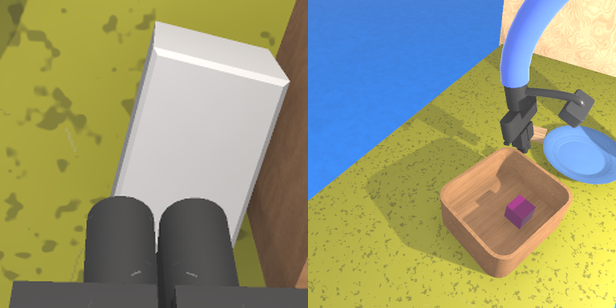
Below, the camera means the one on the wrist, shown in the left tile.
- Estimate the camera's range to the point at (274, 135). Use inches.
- About 6.9 inches.
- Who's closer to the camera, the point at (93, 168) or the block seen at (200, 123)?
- The block seen at (200, 123).
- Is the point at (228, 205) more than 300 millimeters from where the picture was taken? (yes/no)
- No.
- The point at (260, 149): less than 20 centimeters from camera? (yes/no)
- Yes.
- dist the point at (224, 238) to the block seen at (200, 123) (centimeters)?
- About 4.2 centimeters.
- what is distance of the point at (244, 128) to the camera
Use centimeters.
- About 16.5 centimeters.
